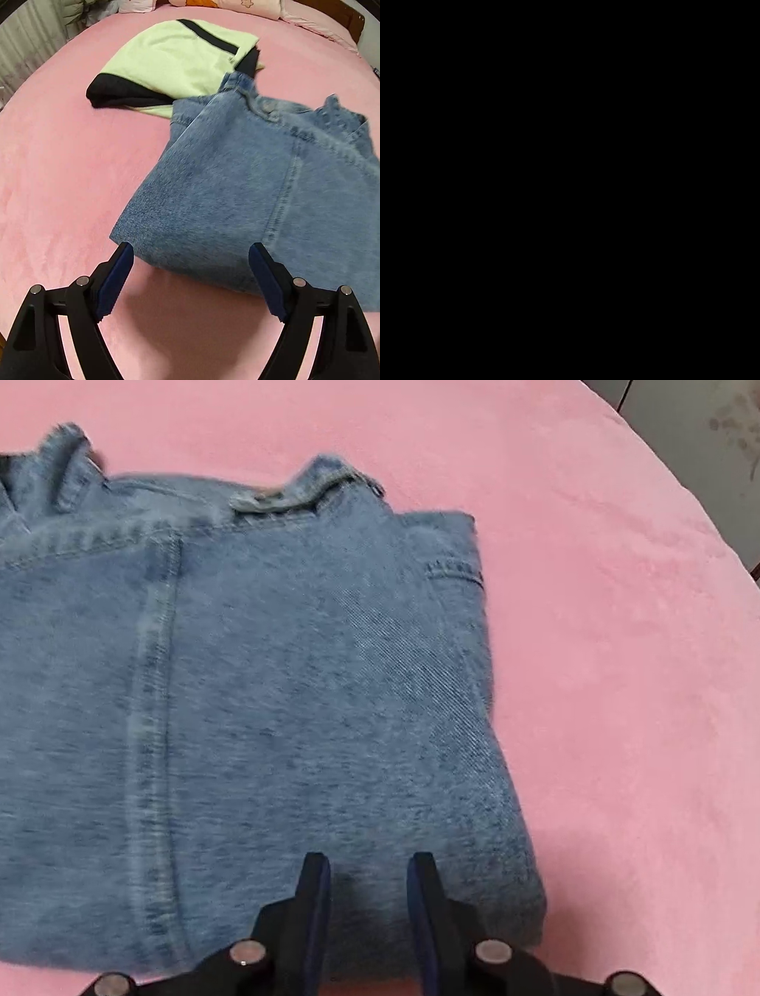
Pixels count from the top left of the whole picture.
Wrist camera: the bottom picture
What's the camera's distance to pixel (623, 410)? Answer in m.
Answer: 1.069
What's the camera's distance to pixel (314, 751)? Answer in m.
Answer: 0.160
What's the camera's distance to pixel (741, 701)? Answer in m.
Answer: 0.204
